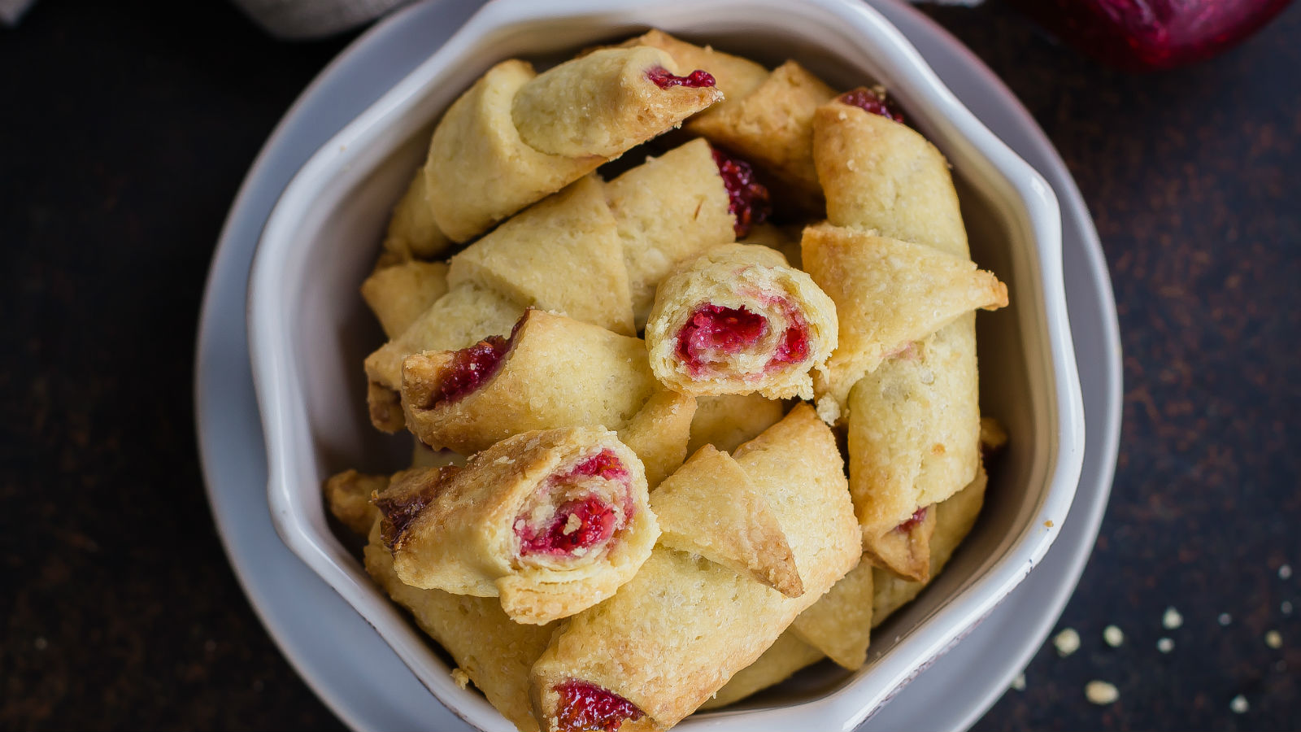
Estimate the cookie with red filling at (x=524, y=524)'s real width, not how big it looks in the image. [cm]
about 3.4 cm
What would the cookie with red filling at (x=524, y=524) measure tip to tip? [cm]
about 4.9 cm
the depth at the cookie with red filling at (x=524, y=524)? [cm]
about 22.9 cm
